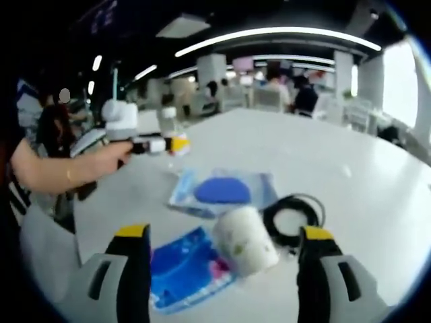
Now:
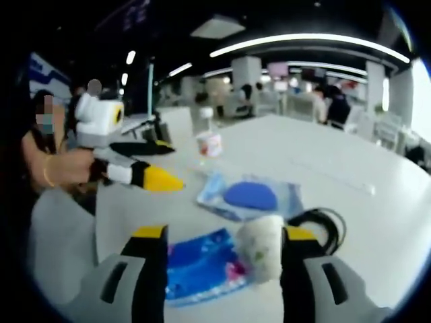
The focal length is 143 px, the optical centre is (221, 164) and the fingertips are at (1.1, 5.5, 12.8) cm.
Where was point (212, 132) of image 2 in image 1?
[177, 131]
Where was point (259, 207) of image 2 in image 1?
[232, 201]
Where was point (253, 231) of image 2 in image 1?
[228, 226]
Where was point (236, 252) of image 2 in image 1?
[215, 249]
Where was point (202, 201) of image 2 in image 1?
[174, 202]
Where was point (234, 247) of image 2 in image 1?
[212, 244]
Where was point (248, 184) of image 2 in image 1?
[219, 180]
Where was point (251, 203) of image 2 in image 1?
[223, 198]
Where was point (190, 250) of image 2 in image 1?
[170, 253]
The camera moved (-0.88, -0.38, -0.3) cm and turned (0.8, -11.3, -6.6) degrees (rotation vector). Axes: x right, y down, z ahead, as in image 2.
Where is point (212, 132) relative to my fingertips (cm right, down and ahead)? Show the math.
In image 1: (177, 131)
Lens distortion: small
With the camera's turn undone = (177, 131) rotated by (-0.8, 11.3, 6.6) degrees = (210, 131)
Disparity in x = 210 - 212 = -2 px, too small to triangulate
Depth ≈ 33.0 cm
Right of the camera = (x - centre x) × depth / focal length = (212 - 221) × 33.0 / 143 = -2.1 cm
Down from the camera = (y - centre y) × depth / focal length = (132 - 164) × 33.0 / 143 = -7.4 cm
From the fingertips = (right, down, depth) - fingertips = (-2.1, -7.4, 33.0) - (1.1, 5.5, 12.8) = (-3.2, -12.9, 20.2) cm
If I closed now, would that point be between the fingertips? no
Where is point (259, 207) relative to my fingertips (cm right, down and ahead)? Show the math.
In image 1: (232, 201)
Lens distortion: small
With the camera's turn undone = (232, 201) rotated by (-0.8, 11.3, 6.6) degrees = (257, 207)
Disparity in x = 257 - 259 = -2 px, too small to triangulate
Depth ≈ 25.8 cm
Right of the camera ≈ 7.2 cm
Down from the camera ≈ 8.3 cm
From the fingertips = (right, down, depth) - fingertips = (7.2, 8.3, 25.8) - (1.1, 5.5, 12.8) = (6.1, 2.8, 13.0) cm
If I closed now, would that point be between the fingertips? no
